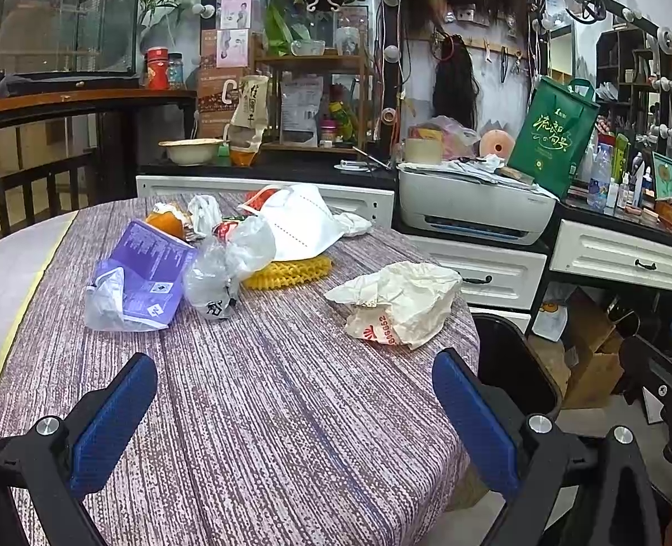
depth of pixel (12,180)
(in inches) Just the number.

34.0

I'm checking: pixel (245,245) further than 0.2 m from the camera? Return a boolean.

true

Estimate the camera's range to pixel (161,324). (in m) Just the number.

0.259

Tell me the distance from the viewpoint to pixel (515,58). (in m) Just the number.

0.938

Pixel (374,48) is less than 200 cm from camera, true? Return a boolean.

true

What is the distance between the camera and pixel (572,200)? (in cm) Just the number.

83.8

